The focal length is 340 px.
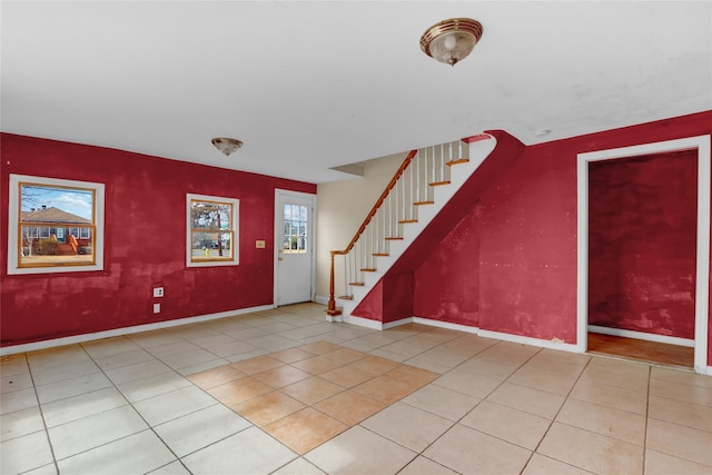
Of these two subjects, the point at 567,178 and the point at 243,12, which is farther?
the point at 567,178

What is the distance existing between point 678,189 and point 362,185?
458cm

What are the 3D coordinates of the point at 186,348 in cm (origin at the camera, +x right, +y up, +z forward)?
(-209, -137, 425)

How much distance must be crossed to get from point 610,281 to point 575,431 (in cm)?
337

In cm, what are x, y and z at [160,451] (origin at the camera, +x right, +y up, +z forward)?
(-126, -138, 222)

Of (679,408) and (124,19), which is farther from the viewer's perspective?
(679,408)

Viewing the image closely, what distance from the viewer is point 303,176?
6.52 metres

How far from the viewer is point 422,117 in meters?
3.46

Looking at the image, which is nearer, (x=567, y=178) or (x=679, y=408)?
(x=679, y=408)

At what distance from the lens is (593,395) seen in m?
3.00

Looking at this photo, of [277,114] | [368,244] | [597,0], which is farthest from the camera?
[368,244]

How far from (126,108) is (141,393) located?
8.60 feet

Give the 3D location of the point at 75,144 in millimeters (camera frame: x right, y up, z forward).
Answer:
(-3590, 1194, 4402)

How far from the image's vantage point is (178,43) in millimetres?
2182

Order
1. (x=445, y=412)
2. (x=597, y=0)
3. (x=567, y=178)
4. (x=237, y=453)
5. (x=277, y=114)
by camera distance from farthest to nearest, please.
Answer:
(x=567, y=178)
(x=277, y=114)
(x=445, y=412)
(x=237, y=453)
(x=597, y=0)

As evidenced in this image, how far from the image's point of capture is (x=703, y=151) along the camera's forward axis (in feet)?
11.0

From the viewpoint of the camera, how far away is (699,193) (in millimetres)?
3430

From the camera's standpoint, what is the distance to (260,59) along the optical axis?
2.38 m

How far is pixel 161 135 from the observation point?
409 cm

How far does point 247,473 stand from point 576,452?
81.1 inches

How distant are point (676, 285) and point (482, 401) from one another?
351 centimetres

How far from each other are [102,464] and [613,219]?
20.2ft

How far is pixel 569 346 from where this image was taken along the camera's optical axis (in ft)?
13.6
